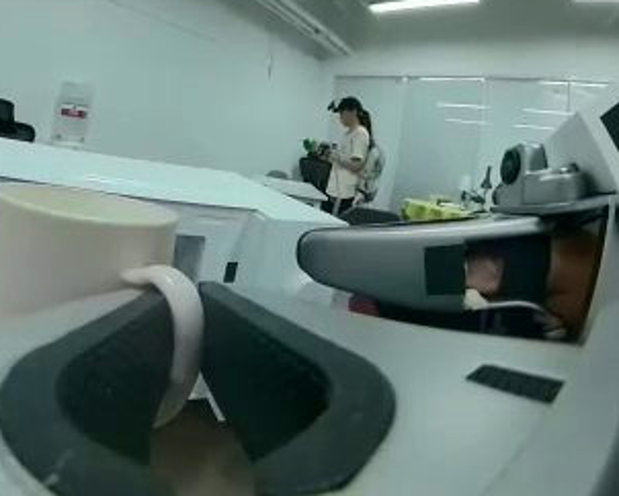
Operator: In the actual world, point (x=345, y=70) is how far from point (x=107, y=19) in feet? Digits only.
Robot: 12.0
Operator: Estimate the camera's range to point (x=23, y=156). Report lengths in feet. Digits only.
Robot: 0.8
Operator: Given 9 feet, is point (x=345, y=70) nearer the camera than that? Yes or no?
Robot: No
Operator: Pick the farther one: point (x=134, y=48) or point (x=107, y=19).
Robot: point (x=134, y=48)
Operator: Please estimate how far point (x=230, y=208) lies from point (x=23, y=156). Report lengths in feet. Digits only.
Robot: 0.8
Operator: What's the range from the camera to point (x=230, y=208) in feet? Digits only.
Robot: 0.9
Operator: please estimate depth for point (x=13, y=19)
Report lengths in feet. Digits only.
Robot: 3.4
